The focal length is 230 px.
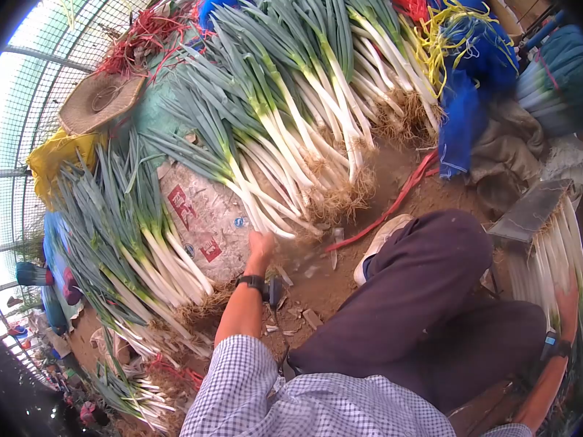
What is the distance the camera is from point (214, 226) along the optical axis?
2.551 feet

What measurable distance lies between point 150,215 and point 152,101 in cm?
56.8

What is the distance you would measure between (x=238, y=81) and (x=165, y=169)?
47.6cm

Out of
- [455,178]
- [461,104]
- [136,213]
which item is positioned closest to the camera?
[461,104]

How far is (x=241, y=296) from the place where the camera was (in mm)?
419

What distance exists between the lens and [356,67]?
23.52 inches

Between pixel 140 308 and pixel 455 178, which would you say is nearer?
pixel 455 178

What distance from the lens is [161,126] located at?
2.618 feet

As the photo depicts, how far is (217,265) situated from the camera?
792mm

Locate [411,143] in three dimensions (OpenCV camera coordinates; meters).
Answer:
(0.374, -0.238, 0.602)

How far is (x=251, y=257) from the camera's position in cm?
53.3

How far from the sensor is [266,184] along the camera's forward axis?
71.5 centimetres

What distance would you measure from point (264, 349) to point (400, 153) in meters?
0.638

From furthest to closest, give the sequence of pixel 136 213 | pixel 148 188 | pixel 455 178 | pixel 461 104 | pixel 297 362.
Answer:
pixel 148 188 > pixel 136 213 > pixel 455 178 > pixel 461 104 > pixel 297 362

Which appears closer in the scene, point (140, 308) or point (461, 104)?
point (461, 104)

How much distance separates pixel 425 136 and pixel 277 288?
0.718m

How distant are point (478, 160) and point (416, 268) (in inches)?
23.36

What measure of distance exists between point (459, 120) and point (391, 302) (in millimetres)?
588

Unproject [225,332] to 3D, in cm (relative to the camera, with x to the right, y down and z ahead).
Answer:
(-12.1, 20.5, 35.7)

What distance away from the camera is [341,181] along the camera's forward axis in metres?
0.622

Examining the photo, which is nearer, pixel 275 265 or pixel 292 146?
pixel 292 146

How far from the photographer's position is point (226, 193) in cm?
75.5

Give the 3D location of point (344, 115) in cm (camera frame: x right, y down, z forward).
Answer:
(14.5, -28.7, 56.6)
